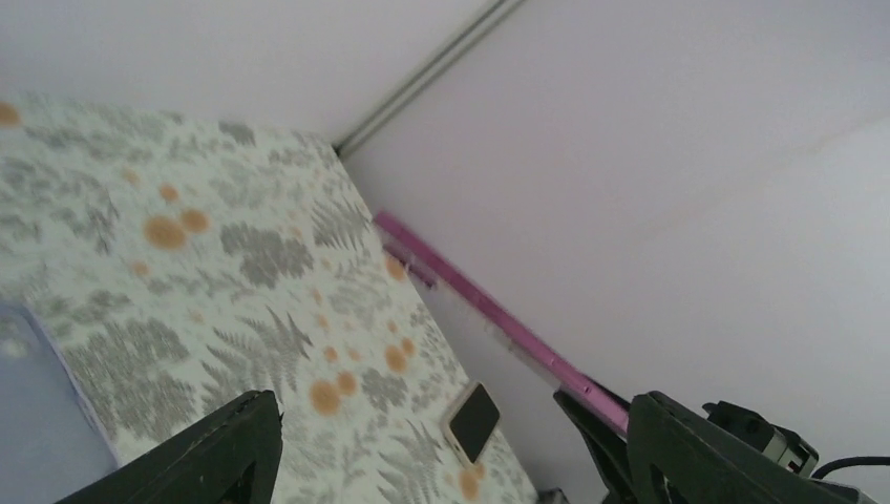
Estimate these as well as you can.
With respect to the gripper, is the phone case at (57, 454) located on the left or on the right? Left
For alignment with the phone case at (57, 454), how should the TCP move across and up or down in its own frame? 26.6 cm to the left, 18.0 cm down
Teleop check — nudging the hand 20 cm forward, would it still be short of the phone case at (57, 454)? No
